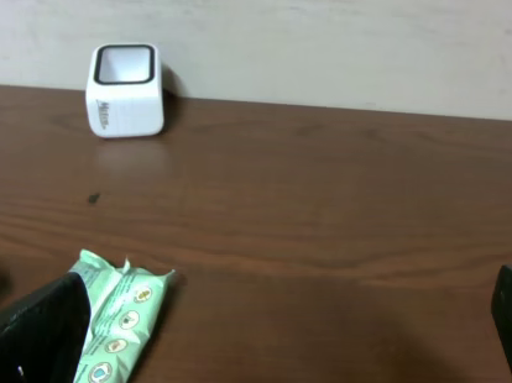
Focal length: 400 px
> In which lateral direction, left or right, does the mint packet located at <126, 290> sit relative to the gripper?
left
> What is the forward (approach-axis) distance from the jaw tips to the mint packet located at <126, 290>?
134 millimeters
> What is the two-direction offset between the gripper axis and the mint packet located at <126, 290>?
left: 106 millimeters; down: 121 millimeters
